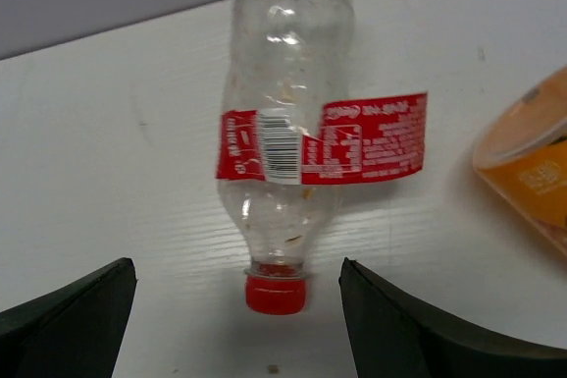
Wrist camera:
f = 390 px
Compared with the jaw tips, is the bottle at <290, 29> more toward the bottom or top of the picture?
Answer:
Top.
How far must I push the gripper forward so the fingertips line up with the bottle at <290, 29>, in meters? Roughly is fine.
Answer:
0.08 meters.
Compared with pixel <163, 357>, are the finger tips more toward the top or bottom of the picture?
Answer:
Top.
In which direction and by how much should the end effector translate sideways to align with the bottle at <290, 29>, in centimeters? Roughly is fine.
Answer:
Right: 2 centimeters.
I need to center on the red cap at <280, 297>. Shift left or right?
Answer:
Right.
